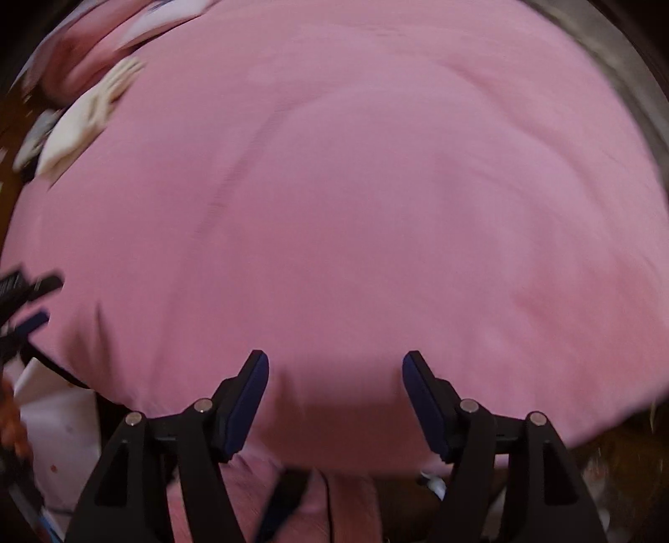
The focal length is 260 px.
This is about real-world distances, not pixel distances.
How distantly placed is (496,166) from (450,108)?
6.7 centimetres

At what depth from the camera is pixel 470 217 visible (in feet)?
0.480

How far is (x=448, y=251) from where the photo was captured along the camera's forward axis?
0.146 meters

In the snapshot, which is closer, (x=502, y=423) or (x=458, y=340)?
(x=502, y=423)

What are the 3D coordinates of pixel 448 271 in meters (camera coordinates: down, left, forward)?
(-0.009, -0.067, 0.144)

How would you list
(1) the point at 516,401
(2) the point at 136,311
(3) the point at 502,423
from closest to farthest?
1. (3) the point at 502,423
2. (1) the point at 516,401
3. (2) the point at 136,311

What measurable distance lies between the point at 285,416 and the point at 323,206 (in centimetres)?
14.0

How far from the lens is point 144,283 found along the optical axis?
180 millimetres

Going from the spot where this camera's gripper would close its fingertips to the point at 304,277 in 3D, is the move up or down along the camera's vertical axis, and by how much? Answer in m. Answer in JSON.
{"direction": "up", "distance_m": 0.042}

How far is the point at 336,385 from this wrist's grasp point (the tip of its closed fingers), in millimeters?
30

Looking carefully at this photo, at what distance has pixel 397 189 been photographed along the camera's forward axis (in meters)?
0.157

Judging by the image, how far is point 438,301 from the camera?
143 mm

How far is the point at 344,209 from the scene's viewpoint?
16.0cm

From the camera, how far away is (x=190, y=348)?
0.166m

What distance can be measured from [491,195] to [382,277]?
0.323 ft

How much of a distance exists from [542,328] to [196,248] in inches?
10.05

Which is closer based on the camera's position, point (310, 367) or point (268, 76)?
point (310, 367)

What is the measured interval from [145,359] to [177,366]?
4.3 cm

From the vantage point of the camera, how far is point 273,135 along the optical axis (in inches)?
7.11

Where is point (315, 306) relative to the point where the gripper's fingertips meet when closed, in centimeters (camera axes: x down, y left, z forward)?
(-2.4, 1.3, 2.5)

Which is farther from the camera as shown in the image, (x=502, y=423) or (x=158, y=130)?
(x=158, y=130)

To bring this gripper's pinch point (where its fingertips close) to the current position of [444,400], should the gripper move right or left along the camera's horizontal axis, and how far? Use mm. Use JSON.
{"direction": "right", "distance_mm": 36}

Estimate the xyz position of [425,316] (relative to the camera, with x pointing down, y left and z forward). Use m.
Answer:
(0.018, -0.052, 0.143)

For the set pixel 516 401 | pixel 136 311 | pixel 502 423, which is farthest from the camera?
pixel 136 311

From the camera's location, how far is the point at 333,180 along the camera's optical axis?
0.539 ft

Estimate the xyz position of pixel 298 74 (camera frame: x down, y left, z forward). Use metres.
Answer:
(-0.217, 0.038, 0.196)
